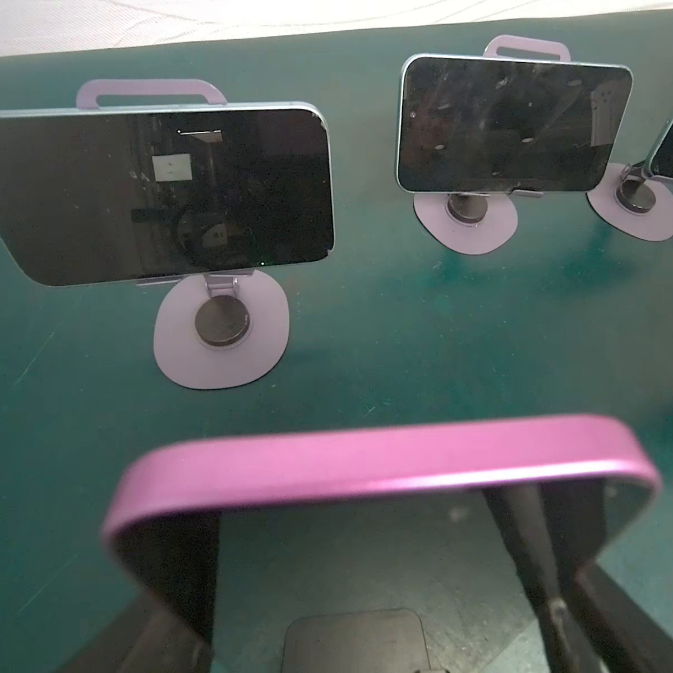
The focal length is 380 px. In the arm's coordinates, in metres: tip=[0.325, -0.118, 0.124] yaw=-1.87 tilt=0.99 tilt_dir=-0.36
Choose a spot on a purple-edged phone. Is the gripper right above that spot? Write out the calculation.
Purple-edged phone: at (382, 466)
Going straight down, the gripper lands at: (354, 548)
Offset right in the picture ≈ -0.005 m (as if seen from straight overhead; perspective puts the point's pixel right of the landing spot)
Offset up in the picture ≈ 0.006 m
Picture right, in the arm's axes = (cos(yaw), sin(yaw)) = (cos(-1.87), sin(-1.87)) = (-0.295, -0.956)
Picture up, in the arm's axes = (-sin(yaw), cos(yaw)) = (0.956, -0.295)
Move = offset right × picture right + offset up × picture up = -0.005 × (-0.295, -0.956) + 0.006 × (0.956, -0.295) = (0.007, 0.003) m
New position = tip + move = (0.325, -0.118) + (0.007, 0.003) = (0.332, -0.115) m
Distance to move = √(0.007² + 0.003²) = 0.008 m
Lined up (within 0.02 m)? 0.008 < 0.02, so yes
